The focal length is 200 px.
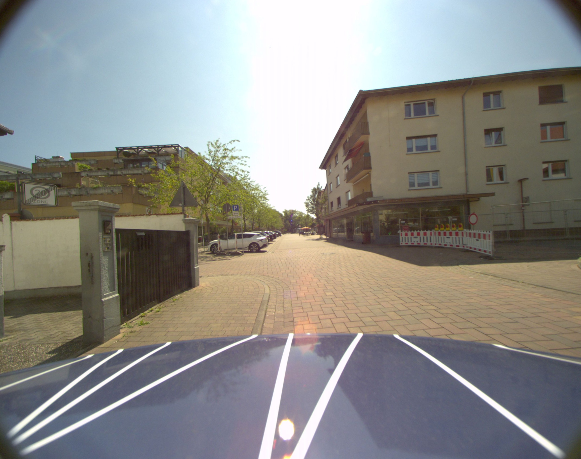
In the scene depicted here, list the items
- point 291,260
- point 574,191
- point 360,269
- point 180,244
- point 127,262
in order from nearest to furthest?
point 127,262, point 180,244, point 360,269, point 291,260, point 574,191

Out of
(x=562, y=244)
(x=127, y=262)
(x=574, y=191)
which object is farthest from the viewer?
(x=574, y=191)

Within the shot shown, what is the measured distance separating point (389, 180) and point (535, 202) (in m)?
10.6

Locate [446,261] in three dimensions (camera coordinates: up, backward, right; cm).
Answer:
(-124, -851, 647)

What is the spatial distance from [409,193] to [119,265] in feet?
58.9

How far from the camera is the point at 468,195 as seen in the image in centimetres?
1427

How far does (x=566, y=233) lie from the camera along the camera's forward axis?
1513 centimetres

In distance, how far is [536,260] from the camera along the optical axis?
8.23 meters

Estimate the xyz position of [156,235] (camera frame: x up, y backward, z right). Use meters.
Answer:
(-0.10, -5.55, -3.69)

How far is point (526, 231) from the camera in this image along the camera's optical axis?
1533 cm

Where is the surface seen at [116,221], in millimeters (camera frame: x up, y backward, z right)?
(858, -17008, -14607)

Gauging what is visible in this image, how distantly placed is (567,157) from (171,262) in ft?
85.2

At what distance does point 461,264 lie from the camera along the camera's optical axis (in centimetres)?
800

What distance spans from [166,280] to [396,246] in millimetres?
14486

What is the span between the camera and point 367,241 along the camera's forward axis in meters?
16.5

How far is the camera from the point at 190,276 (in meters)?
5.43

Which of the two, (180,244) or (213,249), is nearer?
(180,244)

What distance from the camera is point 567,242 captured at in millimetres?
12448

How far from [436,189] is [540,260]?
8.96 meters

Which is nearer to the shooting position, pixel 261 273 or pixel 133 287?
pixel 133 287

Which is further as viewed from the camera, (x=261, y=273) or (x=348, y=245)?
(x=348, y=245)

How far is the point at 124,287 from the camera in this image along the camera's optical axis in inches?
133

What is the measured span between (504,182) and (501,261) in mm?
12362
